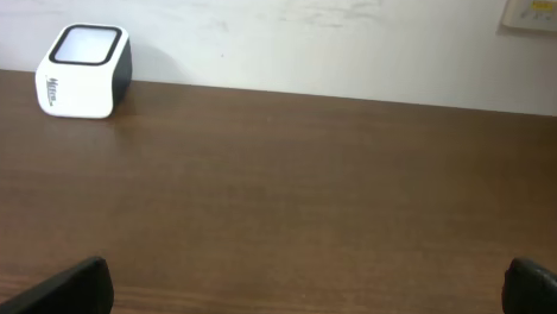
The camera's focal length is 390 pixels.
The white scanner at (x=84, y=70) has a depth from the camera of 0.485 m.
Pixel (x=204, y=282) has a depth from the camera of 0.302 m.
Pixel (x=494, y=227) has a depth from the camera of 0.380 m.
